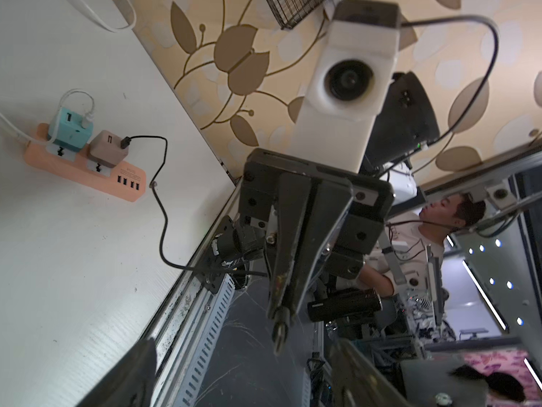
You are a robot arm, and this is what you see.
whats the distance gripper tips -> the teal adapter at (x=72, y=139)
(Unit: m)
roughly 0.35 m

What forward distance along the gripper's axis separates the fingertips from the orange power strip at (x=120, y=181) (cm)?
roughly 31 cm

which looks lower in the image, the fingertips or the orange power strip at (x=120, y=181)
the fingertips

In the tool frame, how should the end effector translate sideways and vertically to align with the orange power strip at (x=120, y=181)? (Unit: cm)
20 cm to the left / 4 cm down

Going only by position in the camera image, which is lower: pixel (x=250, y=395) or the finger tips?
pixel (x=250, y=395)

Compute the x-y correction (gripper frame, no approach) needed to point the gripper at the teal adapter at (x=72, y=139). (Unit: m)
0.23 m to the left / 0.03 m up

